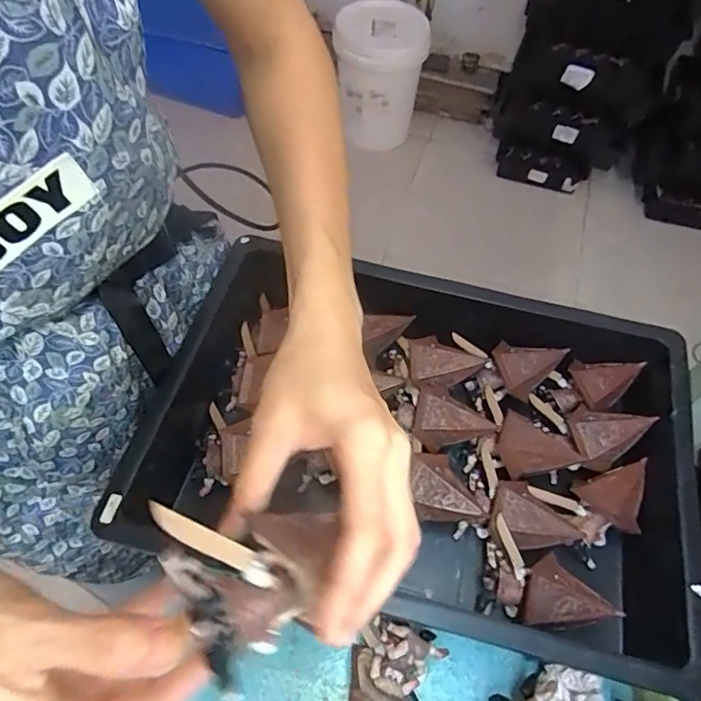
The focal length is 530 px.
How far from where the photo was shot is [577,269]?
5.681ft

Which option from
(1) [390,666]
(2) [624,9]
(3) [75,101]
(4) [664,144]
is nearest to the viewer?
(3) [75,101]

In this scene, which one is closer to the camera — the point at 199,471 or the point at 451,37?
the point at 199,471

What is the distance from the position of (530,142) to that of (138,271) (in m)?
1.554

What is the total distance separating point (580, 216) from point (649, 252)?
24.8cm

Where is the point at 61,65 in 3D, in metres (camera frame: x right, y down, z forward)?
(-0.106, -0.105, 0.203)

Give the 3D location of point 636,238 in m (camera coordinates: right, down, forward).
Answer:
(0.937, -0.366, 1.717)

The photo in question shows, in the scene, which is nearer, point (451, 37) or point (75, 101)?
point (75, 101)

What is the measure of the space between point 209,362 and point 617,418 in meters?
0.392

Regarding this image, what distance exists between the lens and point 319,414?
9.67 inches

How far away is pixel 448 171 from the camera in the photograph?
6.411 feet

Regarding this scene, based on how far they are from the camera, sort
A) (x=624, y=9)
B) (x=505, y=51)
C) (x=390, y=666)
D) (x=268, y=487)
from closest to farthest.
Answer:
(x=268, y=487)
(x=390, y=666)
(x=624, y=9)
(x=505, y=51)

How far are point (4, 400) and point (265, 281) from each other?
0.274 metres

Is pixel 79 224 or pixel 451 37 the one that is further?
pixel 451 37

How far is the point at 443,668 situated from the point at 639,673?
15.0 centimetres

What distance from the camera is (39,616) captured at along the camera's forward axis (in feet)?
0.577

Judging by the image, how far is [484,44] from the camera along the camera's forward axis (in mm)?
1708

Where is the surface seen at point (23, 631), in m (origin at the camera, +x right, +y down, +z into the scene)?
(-0.106, 0.091, 0.172)

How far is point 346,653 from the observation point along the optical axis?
426mm

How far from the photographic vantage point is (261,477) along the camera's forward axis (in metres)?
0.251

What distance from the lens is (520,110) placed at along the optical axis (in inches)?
64.36

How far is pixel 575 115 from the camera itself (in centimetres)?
154.0

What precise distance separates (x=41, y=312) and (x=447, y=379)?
348 mm
